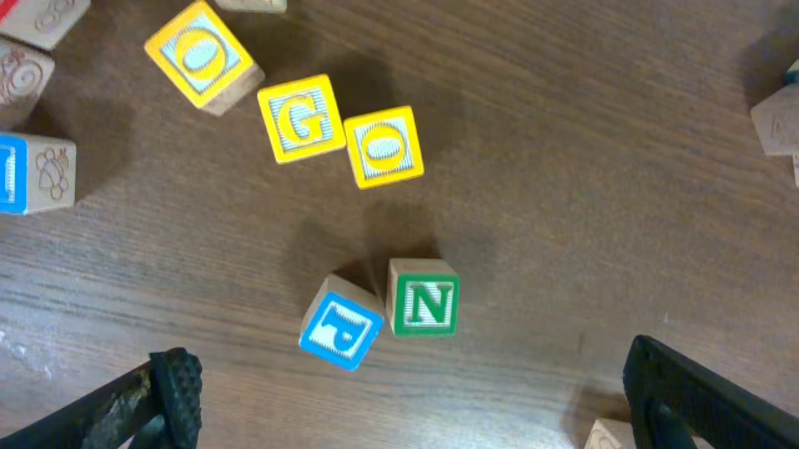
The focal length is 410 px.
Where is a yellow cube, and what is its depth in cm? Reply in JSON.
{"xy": [383, 149], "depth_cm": 17.5}
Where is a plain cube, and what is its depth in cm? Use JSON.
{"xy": [38, 20], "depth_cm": 16.1}
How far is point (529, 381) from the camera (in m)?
0.239
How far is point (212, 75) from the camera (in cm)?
16.1
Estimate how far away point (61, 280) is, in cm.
19.4
